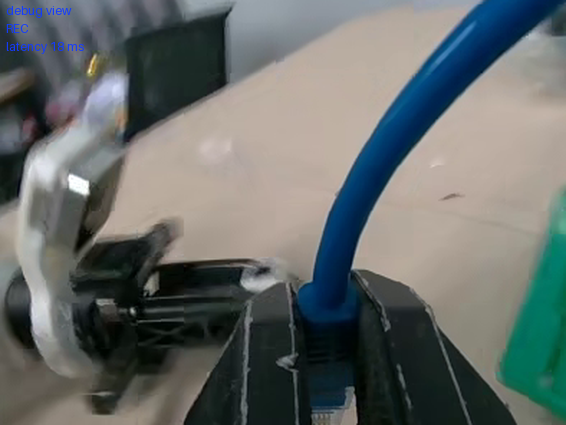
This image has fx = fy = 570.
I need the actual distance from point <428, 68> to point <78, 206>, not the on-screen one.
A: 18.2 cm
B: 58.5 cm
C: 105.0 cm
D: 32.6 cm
A
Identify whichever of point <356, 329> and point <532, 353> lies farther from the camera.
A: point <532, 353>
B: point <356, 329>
A
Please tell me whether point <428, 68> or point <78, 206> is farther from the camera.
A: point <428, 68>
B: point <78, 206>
B
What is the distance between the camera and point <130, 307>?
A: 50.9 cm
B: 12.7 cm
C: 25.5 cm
C
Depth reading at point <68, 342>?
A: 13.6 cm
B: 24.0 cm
B
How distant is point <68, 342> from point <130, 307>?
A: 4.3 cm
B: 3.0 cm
B
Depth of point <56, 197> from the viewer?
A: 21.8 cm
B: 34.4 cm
A
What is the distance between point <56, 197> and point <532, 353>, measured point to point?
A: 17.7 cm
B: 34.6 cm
A
